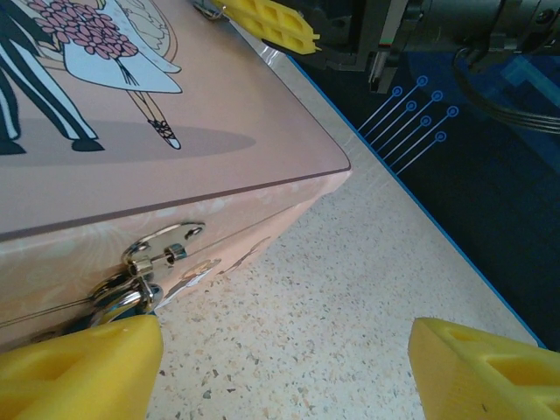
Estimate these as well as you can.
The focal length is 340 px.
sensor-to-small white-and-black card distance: not in frame
